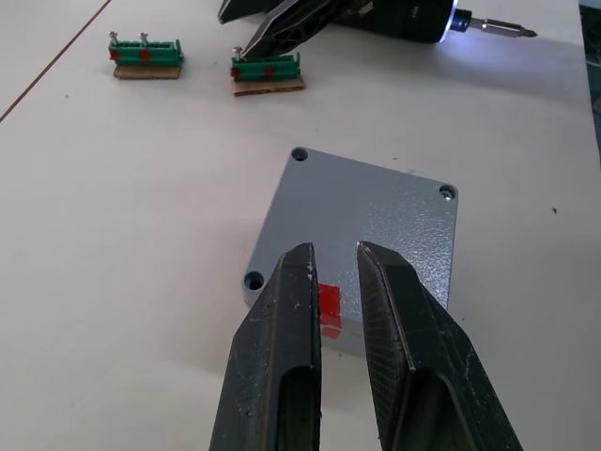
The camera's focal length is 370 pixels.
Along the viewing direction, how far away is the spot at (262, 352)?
63 millimeters.
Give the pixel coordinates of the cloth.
Not in the image.
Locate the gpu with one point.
Not in the image.
